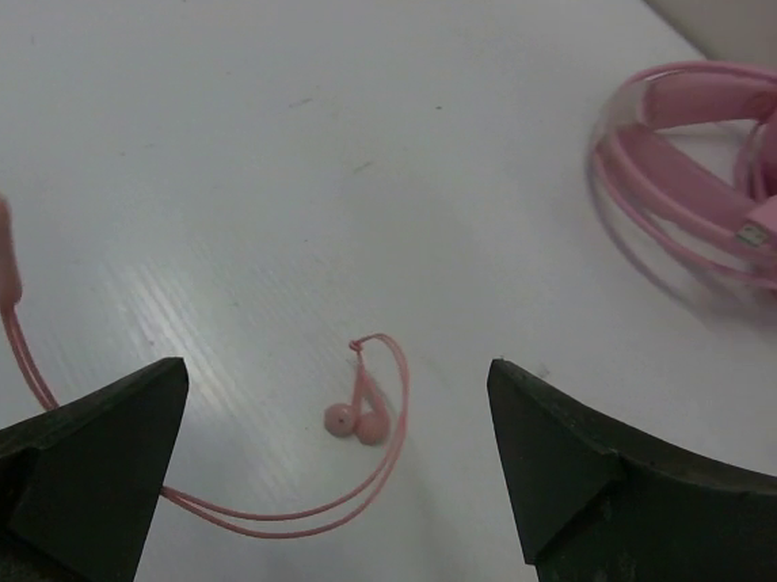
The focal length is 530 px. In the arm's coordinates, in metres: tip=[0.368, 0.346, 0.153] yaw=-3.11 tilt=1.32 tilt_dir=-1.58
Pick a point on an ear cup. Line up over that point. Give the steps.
Ear cup: at (341, 417)
Going straight down, the gripper lands at: (305, 455)
Gap right in the picture ≈ 0.018 m
Gap up in the picture ≈ 0.019 m
Picture right, in the arm's axes = (cos(yaw), sin(yaw)) = (cos(-3.11), sin(-3.11)) = (-1.000, -0.032)
Picture up, in the arm's axes = (-sin(yaw), cos(yaw)) = (0.032, -1.000)
Move = gap right × picture right + gap up × picture up = 0.018 × (-1.000, -0.032) + 0.019 × (0.032, -1.000) = (-0.017, -0.020) m
New position = tip + move = (0.368, 0.346) + (-0.017, -0.020) = (0.351, 0.326) m
Length of the move = √((-0.017)² + (-0.020)²) = 0.026 m
Lined up already (within 0.02 m)? 0.026 ≥ 0.02, so no
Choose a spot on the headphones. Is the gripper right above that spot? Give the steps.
Headphones: at (651, 179)
Going straight down, the gripper lands at: (305, 455)
Gap right in the picture ≈ 0.198 m
Gap up in the picture ≈ 0.159 m
Picture right, in the arm's axes = (cos(yaw), sin(yaw)) = (cos(-3.11), sin(-3.11)) = (-1.000, -0.032)
Picture up, in the arm's axes = (-sin(yaw), cos(yaw)) = (0.032, -1.000)
Move = gap right × picture right + gap up × picture up = 0.198 × (-1.000, -0.032) + 0.159 × (0.032, -1.000) = (-0.193, -0.165) m
New position = tip + move = (0.368, 0.346) + (-0.193, -0.165) = (0.175, 0.181) m
Length of the move = √((-0.193)² + (-0.165)²) = 0.254 m
Lined up (within 0.02 m)? 0.254 ≥ 0.02, so no
